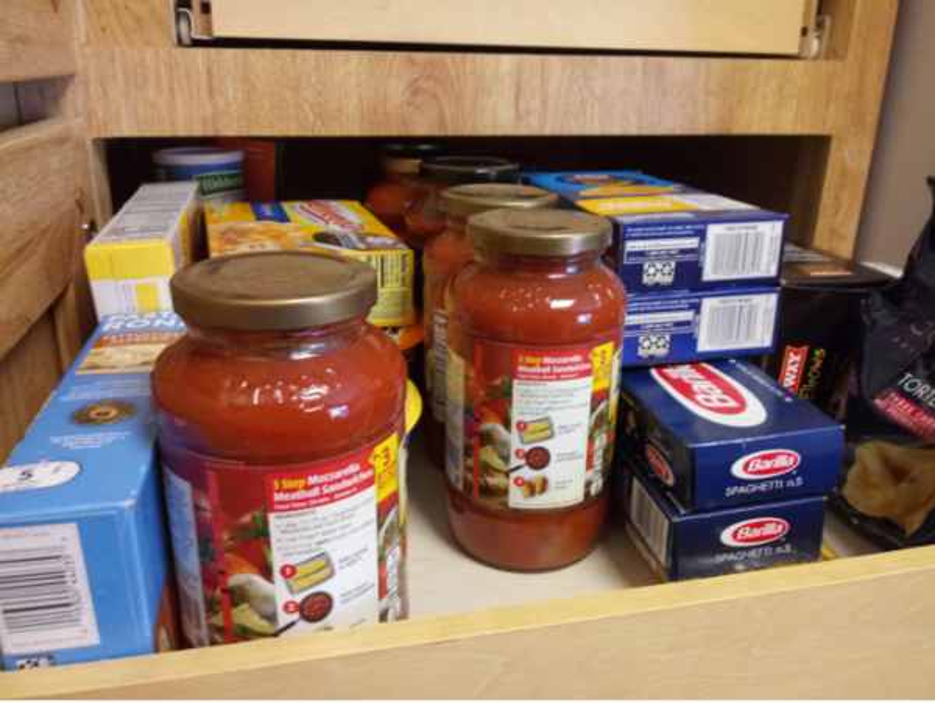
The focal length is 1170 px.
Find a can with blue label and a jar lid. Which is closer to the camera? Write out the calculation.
Can with blue label: pixel (204, 170), depth ≈ 79.9 cm
Jar lid: pixel (273, 290), depth ≈ 47.4 cm
Depths: 47.4 < 79.9
Closer: jar lid
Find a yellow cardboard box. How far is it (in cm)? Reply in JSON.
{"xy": [324, 239], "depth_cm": 65.2}
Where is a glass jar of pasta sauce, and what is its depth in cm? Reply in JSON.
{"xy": [281, 448], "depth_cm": 47.1}
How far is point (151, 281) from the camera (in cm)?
60.1
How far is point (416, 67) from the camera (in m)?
0.678
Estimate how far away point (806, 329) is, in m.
0.672
